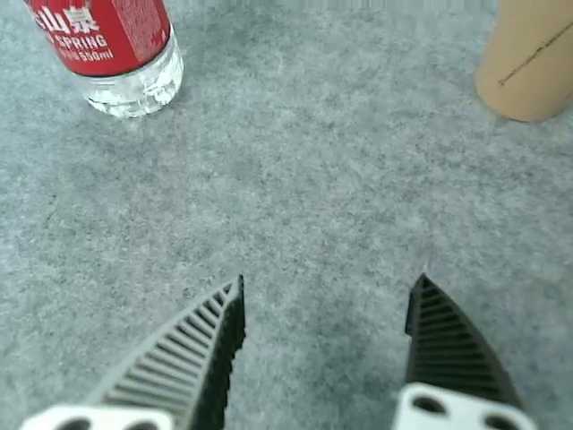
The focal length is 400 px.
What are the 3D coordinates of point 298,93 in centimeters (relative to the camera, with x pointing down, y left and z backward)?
(-6.8, -0.8, -22.5)

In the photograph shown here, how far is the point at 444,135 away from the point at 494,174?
0.102ft

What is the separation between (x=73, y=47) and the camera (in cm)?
18.0

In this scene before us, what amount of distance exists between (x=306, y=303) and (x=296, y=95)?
0.116 m

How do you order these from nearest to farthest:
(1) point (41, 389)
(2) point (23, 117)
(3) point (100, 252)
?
(1) point (41, 389)
(3) point (100, 252)
(2) point (23, 117)

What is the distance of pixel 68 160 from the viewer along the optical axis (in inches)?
8.30

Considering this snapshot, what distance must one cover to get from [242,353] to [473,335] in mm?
99

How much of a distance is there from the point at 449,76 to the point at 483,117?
0.031 meters

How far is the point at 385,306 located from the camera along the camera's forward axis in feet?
0.566

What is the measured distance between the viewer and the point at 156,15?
7.41 inches

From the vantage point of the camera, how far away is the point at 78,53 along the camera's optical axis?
183mm

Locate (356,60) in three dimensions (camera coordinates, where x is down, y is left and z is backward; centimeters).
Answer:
(-9.0, -4.1, -23.3)

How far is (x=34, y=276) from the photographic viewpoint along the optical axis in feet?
0.606

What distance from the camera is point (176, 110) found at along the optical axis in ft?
0.730

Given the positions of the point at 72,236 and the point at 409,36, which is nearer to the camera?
the point at 72,236

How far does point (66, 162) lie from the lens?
0.210 meters

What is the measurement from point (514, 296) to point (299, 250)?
0.307 feet

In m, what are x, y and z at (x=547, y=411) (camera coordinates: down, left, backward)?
(0.074, -0.100, -0.154)

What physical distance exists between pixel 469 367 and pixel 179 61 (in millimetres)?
201

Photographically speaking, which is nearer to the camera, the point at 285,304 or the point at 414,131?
the point at 285,304

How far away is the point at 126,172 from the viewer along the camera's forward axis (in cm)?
20.7

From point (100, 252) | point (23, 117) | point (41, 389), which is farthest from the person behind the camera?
point (23, 117)

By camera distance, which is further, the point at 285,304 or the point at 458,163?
the point at 458,163
